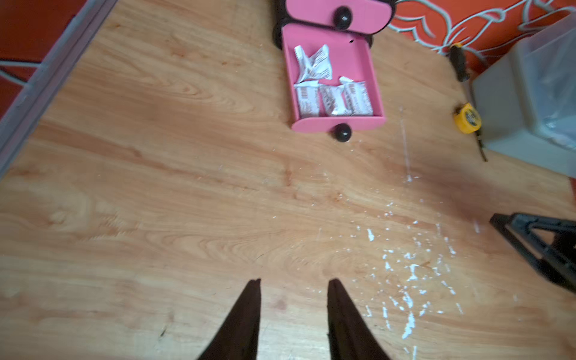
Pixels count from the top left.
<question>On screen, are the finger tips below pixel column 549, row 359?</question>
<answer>no</answer>
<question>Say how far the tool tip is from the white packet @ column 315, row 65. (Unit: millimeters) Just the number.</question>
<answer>358</answer>
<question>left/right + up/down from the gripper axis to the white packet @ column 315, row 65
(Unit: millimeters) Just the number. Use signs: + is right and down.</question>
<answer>(44, -89)</answer>
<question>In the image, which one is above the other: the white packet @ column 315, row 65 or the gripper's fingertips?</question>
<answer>the white packet @ column 315, row 65</answer>
